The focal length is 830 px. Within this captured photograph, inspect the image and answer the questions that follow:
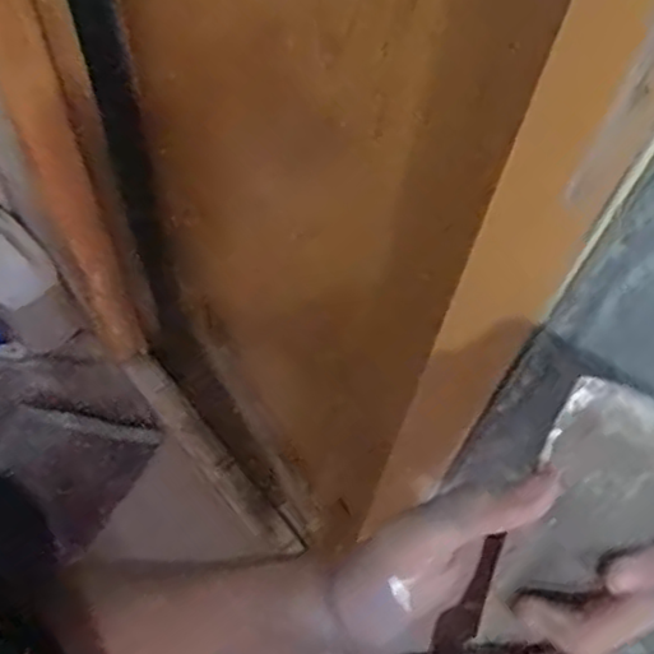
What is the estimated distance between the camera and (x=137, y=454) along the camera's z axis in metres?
1.485

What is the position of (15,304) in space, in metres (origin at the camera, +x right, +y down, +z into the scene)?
(-0.547, -0.040, 1.446)

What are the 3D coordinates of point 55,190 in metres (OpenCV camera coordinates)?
(-0.436, -0.219, 1.329)

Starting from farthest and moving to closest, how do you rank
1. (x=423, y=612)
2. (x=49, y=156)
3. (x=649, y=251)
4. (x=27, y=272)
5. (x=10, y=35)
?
1. (x=27, y=272)
2. (x=49, y=156)
3. (x=10, y=35)
4. (x=423, y=612)
5. (x=649, y=251)

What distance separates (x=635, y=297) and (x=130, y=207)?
46.47 inches

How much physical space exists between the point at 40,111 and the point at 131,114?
0.435ft

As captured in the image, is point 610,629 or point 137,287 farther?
point 137,287

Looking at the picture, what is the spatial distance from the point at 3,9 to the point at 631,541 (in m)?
1.053

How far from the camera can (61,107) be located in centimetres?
121.4

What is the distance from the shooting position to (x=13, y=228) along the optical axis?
138.7 centimetres

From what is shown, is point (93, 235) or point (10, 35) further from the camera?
point (93, 235)

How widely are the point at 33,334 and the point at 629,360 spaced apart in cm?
136.1

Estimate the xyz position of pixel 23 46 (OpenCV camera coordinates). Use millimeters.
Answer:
(-409, -378, 1121)

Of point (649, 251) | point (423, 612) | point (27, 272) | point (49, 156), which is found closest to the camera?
point (649, 251)

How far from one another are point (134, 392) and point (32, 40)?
620mm

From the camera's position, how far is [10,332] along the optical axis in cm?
147.7

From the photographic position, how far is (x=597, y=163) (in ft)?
0.814

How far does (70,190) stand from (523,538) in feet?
3.903

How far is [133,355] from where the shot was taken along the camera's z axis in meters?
1.506

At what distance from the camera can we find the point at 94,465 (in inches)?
58.28

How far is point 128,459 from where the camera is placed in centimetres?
148.4

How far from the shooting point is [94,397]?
1475 millimetres

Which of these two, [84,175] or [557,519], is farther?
[84,175]
